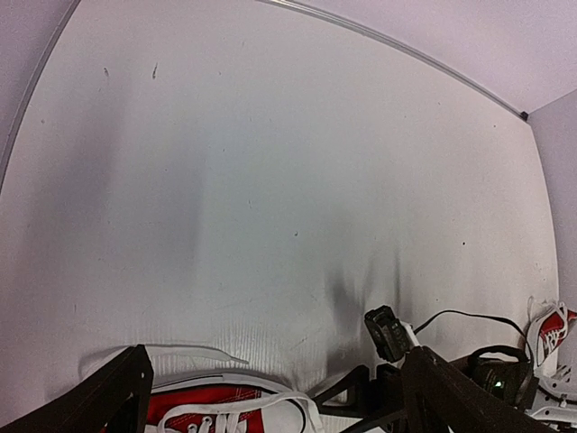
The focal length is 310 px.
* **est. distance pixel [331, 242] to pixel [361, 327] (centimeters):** 11
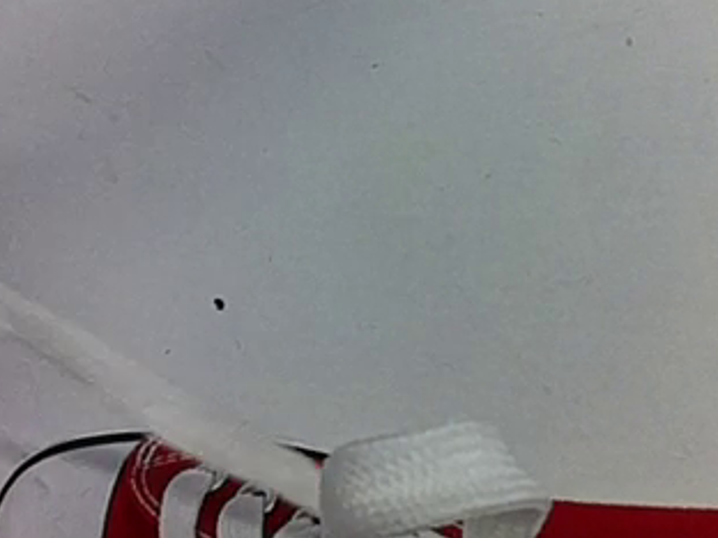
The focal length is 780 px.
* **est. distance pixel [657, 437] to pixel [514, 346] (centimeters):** 4
